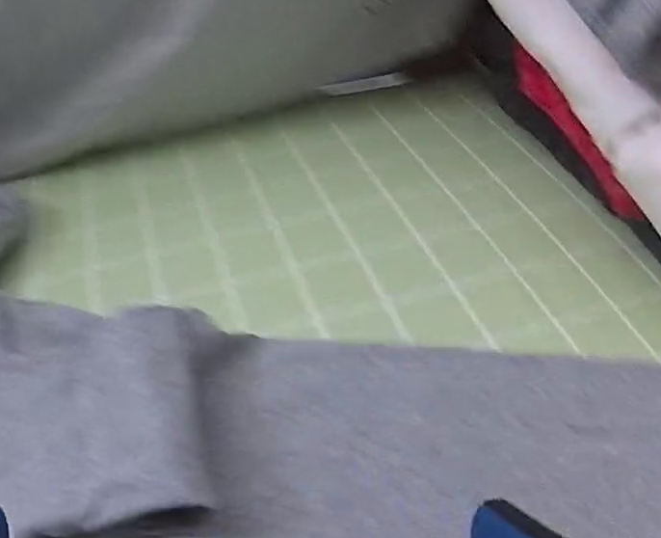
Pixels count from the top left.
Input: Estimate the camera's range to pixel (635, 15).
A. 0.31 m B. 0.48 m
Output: A
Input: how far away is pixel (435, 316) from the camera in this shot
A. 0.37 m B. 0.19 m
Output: A
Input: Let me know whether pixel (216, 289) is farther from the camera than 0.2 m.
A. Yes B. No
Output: A
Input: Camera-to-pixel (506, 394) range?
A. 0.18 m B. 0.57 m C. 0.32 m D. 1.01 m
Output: C
